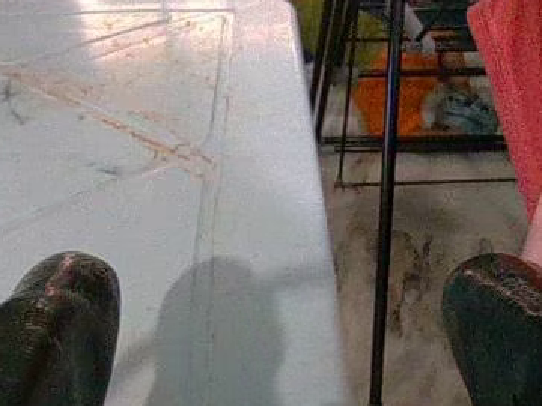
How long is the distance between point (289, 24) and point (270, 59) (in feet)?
0.15

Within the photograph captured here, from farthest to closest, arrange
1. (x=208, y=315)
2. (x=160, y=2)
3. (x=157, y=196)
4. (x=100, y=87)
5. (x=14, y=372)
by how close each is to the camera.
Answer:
(x=160, y=2)
(x=100, y=87)
(x=157, y=196)
(x=208, y=315)
(x=14, y=372)

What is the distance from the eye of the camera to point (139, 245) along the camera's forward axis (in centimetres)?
18.0

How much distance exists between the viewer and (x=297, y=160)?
222 millimetres

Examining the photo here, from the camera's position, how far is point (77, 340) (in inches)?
3.06

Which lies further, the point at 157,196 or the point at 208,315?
the point at 157,196

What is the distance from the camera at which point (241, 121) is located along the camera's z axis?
24.5 centimetres

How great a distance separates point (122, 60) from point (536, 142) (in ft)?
1.00

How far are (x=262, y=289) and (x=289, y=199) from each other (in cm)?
4.4

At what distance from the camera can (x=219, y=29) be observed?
1.082ft

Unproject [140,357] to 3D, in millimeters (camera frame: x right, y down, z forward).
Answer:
(-31, 37, 144)

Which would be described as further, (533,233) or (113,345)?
(533,233)

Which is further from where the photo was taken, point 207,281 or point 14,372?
point 207,281

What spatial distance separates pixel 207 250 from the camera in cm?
17.8

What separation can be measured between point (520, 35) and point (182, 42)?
24.8cm

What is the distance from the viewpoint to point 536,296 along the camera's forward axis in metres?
0.08

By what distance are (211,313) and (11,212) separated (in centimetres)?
8.4

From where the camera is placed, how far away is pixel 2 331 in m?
0.07

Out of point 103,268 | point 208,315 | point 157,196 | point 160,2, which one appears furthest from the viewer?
point 160,2

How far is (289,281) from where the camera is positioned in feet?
0.55

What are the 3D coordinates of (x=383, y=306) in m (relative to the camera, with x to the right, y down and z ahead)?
(0.159, 0.146, 0.870)

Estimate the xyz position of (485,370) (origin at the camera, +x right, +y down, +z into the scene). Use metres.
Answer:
(0.032, 0.025, 0.091)

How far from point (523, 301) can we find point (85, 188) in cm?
15.8
